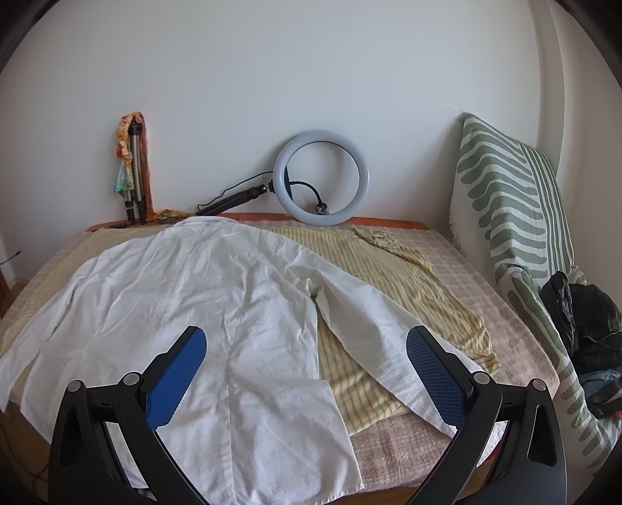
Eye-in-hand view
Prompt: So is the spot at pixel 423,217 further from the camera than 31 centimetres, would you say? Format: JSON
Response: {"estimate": true}

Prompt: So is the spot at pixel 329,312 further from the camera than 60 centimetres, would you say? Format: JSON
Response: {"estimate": false}

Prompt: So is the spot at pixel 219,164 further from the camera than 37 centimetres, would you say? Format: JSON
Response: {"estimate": true}

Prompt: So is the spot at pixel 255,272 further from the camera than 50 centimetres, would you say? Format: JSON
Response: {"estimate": false}

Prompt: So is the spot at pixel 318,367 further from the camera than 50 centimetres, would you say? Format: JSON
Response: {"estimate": false}

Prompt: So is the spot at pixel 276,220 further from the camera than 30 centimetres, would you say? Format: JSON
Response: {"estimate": true}

